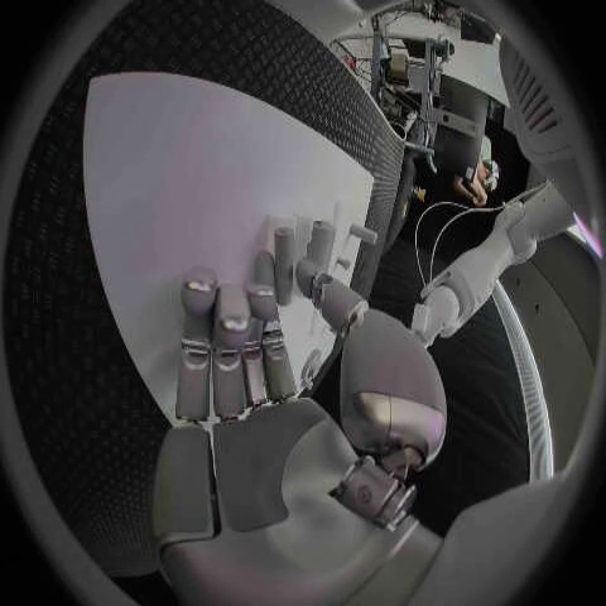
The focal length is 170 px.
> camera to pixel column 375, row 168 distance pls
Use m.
0.279
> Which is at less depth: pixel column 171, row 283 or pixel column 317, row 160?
pixel column 171, row 283
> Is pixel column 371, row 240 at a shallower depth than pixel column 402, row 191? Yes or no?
Yes
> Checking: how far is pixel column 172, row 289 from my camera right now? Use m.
0.083
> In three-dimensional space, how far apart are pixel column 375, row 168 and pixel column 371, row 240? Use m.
0.159
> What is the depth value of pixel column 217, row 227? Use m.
0.094
